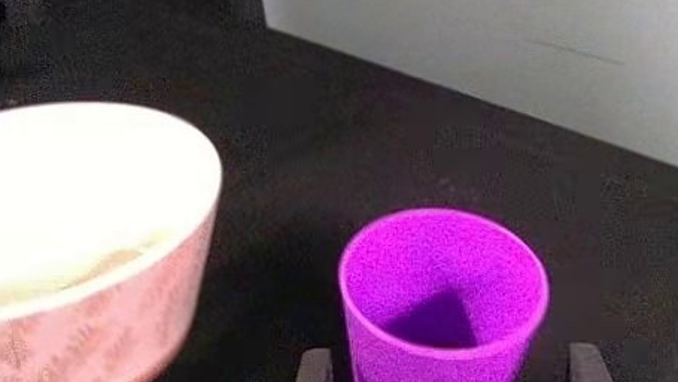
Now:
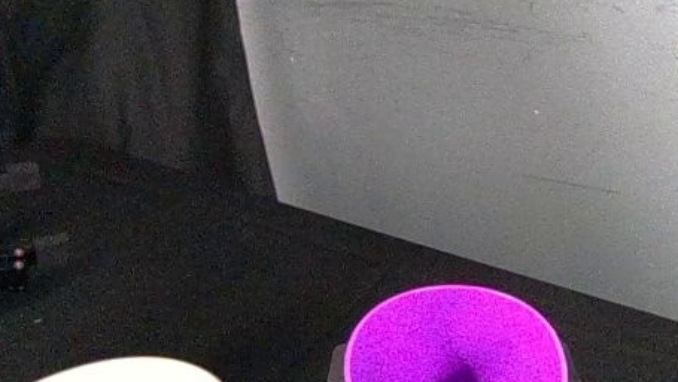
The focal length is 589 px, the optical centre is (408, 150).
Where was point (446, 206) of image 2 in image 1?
[443, 68]
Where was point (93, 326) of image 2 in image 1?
hidden
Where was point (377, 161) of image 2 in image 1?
[376, 16]
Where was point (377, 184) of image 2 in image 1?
[374, 41]
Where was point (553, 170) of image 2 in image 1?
[558, 36]
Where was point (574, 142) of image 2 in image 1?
[584, 6]
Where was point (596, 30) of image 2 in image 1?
out of view
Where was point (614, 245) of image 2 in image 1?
[609, 118]
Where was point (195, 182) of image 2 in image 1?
[184, 4]
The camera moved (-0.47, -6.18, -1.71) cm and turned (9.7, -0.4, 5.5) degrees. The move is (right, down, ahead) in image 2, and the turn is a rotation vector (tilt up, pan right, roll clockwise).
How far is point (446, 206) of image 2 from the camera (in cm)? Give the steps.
In image 1: (443, 68)
Lens distortion: small
Corrected for the turn = (443, 68) rotated by (-9.7, 0.4, -5.5) degrees = (444, 165)
Disparity in y = 165 - 206 = -41 px
Pixels from centre = 165 - 150 = 15 px
Depth = (focal length * move down - pixels from centre * move ahead) / disparity = (589 * (-6.18) - 15 * (-1.71)) / (-41) = (-3640.02 - (-25.65)) / (-41) = -3614.37 / (-41) = 88.2 cm
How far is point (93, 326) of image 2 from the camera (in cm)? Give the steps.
In image 1: hidden, so can't triangulate
Depth ~ 44.3 cm
